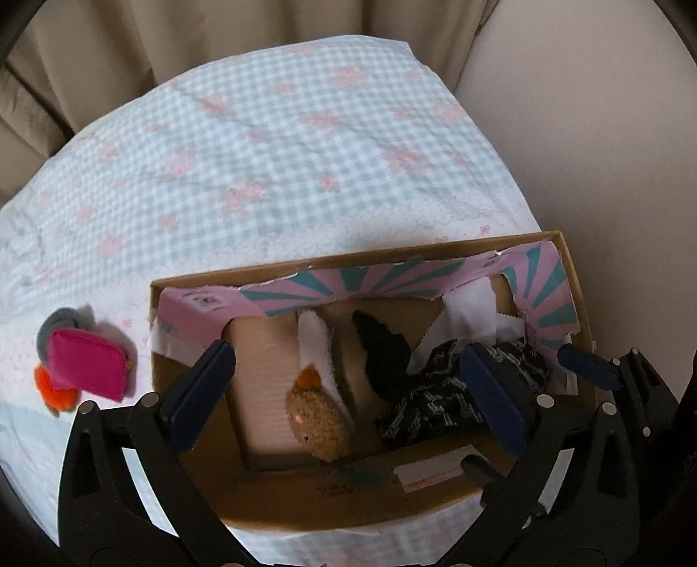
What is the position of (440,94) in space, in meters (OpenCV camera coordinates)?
(0.143, -0.276, 0.342)

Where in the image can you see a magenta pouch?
(87, 369)

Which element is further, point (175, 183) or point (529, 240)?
point (175, 183)

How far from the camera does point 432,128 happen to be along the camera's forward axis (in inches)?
12.72

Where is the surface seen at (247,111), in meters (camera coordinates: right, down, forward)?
(-0.141, -0.217, 0.304)

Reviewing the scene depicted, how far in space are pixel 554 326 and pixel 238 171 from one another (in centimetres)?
37.4

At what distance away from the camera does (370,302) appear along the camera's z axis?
0.248 m

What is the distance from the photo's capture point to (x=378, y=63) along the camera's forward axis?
0.336 m

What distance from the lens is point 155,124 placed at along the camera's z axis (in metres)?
0.283

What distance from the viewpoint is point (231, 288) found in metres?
0.166

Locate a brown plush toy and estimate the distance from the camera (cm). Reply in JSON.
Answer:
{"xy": [316, 421], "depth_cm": 17.5}

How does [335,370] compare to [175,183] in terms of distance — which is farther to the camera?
[175,183]

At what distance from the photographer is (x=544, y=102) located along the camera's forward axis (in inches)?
13.11

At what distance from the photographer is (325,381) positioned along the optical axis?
0.198m

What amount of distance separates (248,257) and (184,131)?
0.745ft

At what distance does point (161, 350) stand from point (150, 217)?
0.214 m

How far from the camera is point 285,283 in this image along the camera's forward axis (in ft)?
0.575

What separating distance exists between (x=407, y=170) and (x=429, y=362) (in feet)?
0.712

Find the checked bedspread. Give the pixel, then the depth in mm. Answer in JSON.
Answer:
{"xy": [279, 144], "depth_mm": 300}

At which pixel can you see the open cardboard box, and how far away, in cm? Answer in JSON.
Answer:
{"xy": [580, 301], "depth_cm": 15.6}

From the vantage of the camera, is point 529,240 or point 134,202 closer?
point 529,240
